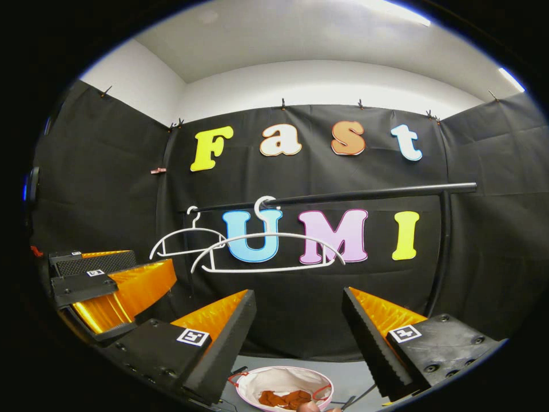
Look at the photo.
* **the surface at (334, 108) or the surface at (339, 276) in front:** The surface at (339, 276).
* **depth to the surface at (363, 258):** 34.5 inches.
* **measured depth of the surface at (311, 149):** 39.7 inches.
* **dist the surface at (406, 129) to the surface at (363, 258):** 41.5 inches.
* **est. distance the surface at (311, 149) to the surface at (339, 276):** 33.1 inches.
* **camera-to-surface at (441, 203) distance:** 8.1 inches.
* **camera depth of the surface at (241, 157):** 41.2 inches.
